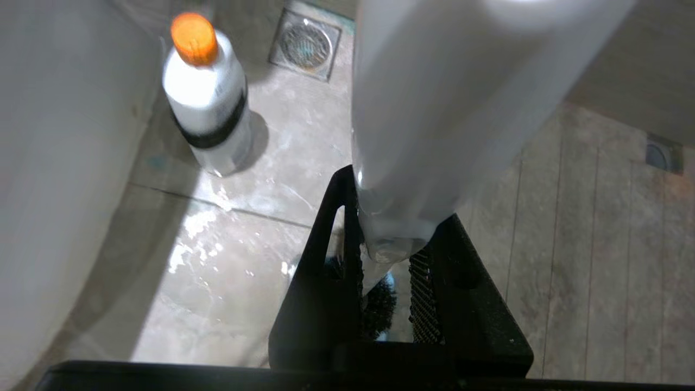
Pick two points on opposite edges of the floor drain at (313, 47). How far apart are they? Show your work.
True size ≈ 9.6 cm
Opposite edges: (275, 36), (334, 54)
Size in the image = sqrt((334 - 275)^2 + (54 - 36)^2) = 62 px
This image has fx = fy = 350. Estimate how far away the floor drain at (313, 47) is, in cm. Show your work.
Depth = focal length * true size / size in the image = 350 * 9.6 / 62 = 54.2 cm
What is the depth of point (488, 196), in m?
0.567
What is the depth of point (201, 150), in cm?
38.5
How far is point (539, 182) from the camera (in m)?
0.596
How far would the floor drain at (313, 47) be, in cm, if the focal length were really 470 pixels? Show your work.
Depth = focal length * true size / size in the image = 470 * 9.6 / 62 = 72.8 cm
